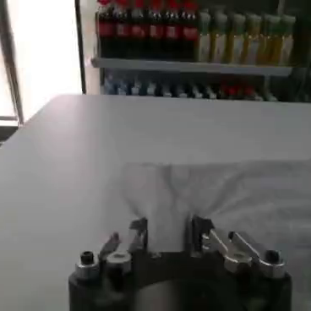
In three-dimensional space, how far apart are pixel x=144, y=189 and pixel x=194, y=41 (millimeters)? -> 1099mm
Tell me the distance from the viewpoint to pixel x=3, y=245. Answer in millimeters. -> 207mm
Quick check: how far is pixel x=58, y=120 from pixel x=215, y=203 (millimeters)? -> 280mm
